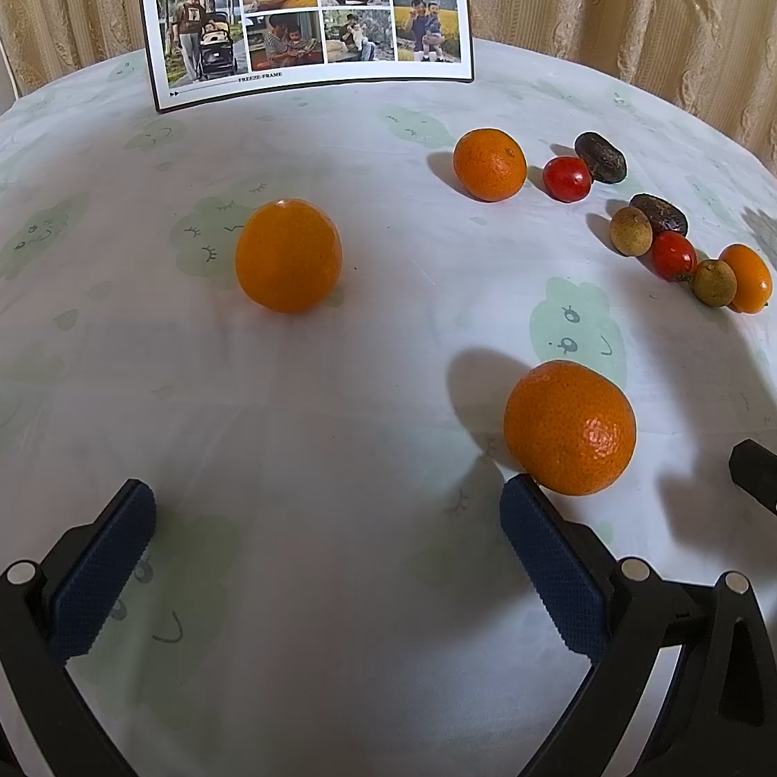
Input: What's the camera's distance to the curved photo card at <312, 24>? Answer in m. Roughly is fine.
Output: 0.27 m
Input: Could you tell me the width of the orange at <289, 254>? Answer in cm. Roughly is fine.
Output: 4 cm
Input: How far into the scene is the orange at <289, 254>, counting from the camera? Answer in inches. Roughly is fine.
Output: 5 in
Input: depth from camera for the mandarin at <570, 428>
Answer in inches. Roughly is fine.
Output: 4 in
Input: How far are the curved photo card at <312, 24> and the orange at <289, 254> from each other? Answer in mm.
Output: 284 mm
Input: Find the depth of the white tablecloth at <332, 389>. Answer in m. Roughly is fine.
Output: 0.13 m
